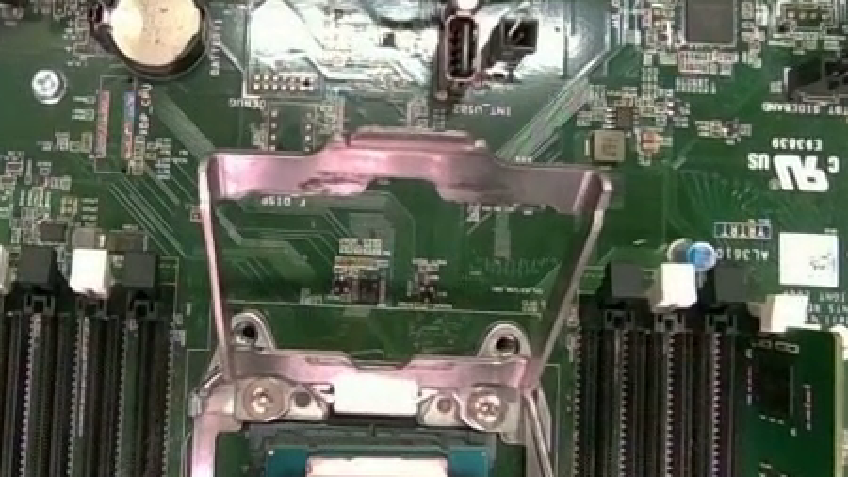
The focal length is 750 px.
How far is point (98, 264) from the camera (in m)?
0.145
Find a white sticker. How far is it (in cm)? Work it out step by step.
Position in the image: (807, 253)
Opposite edges: (779, 260), (837, 260)
Size in the image = 837 − 779 = 58 px
Actual size ≈ 1.3 cm
Distance from the camera = focal length × actual size ÷ size in the image = 750 × 1.3 ÷ 58 = 16.8 cm
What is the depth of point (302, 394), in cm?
15.6
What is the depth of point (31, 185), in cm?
16.4
